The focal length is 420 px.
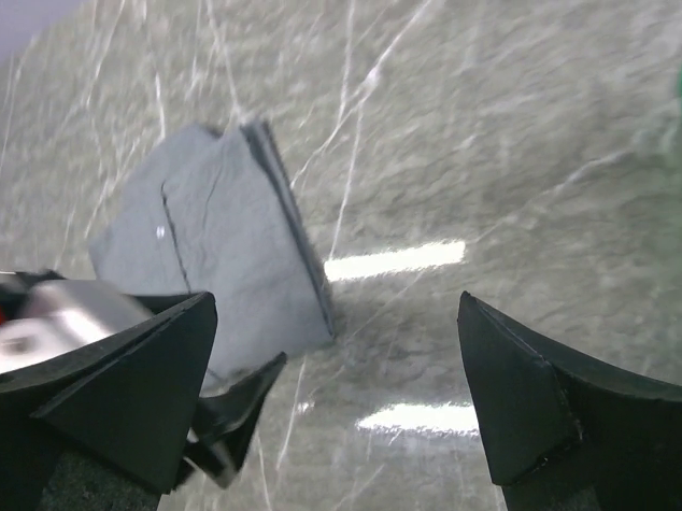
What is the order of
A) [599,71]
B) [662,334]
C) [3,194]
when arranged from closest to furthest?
[662,334] < [599,71] < [3,194]

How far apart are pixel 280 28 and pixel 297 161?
13.8 cm

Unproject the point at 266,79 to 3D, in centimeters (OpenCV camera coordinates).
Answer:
(-7.3, -17.3, 41.4)

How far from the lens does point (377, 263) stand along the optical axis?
34.3 centimetres

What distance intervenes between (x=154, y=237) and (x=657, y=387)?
1.418 ft

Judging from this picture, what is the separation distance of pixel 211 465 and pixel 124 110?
46.7cm

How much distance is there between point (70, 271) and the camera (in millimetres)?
564

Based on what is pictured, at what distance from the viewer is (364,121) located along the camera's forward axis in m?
0.357

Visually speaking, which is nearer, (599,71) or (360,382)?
(599,71)

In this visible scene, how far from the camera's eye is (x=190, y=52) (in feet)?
1.550

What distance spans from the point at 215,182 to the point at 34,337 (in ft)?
0.944

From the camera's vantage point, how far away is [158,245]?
0.424 m

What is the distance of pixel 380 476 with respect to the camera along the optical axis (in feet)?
1.080

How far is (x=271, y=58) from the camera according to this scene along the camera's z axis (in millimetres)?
413

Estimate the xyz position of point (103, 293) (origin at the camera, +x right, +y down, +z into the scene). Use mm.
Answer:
(-83, 13, 148)

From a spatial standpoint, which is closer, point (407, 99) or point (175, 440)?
point (175, 440)

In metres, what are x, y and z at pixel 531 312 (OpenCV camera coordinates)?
(0.129, 0.039, 0.283)

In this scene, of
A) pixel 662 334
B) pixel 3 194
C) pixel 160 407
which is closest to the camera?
pixel 160 407

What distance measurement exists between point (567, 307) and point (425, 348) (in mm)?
103

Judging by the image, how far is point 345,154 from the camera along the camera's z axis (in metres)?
0.364

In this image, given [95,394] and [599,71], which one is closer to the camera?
[95,394]

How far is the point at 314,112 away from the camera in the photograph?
1.257ft

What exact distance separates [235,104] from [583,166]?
0.327m
